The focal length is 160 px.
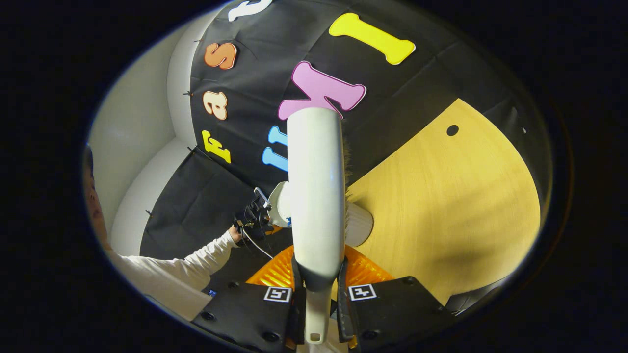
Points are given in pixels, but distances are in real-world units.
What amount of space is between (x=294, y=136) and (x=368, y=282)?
4.45 inches

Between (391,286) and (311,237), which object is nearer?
(391,286)

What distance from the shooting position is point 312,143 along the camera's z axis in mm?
88

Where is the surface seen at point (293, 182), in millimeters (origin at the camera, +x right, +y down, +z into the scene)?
(-13, 2, 95)

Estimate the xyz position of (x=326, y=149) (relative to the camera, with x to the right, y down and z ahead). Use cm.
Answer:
(0.7, -2.0, 8.9)

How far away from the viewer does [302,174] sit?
90mm

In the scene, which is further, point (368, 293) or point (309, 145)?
point (309, 145)

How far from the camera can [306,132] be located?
0.089 meters

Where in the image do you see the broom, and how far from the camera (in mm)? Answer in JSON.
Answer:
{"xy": [315, 186], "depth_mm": 88}

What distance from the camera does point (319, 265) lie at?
3.50 inches

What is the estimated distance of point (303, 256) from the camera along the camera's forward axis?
0.299ft

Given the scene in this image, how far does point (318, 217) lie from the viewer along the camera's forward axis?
8.8 cm

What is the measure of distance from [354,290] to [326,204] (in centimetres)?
5.8

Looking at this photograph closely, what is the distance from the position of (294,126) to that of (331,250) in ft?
0.303

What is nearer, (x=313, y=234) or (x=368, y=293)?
(x=368, y=293)

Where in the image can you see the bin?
(358,225)

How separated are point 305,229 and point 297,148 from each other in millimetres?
55

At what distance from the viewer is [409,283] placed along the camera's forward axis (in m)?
0.057

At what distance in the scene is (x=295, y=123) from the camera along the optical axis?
94 millimetres
